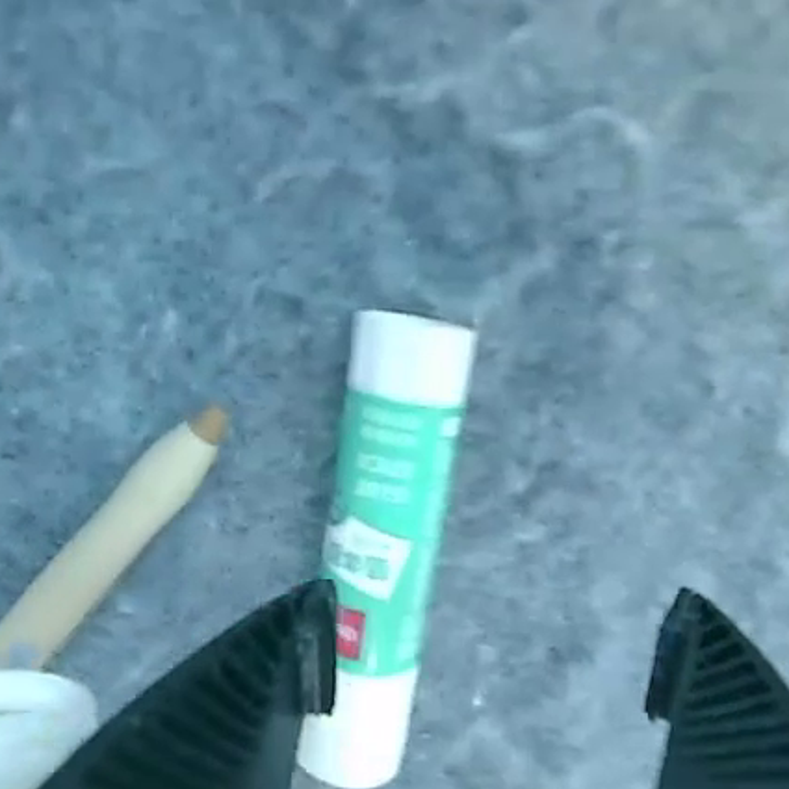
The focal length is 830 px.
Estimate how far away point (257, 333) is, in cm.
14.6
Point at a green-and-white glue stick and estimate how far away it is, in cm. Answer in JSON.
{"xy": [390, 520], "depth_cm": 13.4}
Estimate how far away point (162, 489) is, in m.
0.14
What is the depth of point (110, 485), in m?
0.15
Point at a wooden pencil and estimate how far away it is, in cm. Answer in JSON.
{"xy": [104, 539], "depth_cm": 14.6}
